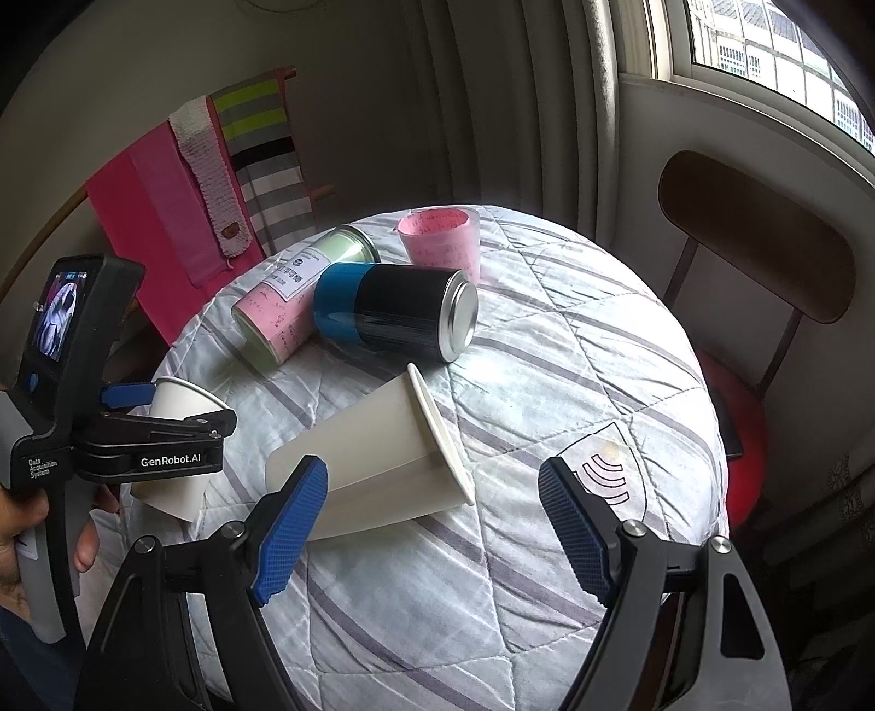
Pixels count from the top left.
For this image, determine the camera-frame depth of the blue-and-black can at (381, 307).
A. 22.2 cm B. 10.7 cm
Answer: A
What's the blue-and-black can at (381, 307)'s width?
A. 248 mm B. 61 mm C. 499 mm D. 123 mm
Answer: B
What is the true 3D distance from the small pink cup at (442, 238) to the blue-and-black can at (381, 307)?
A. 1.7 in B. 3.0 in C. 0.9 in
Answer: B
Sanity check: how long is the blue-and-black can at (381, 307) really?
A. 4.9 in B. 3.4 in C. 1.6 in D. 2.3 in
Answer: A
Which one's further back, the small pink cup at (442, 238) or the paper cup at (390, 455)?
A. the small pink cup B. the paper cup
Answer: A
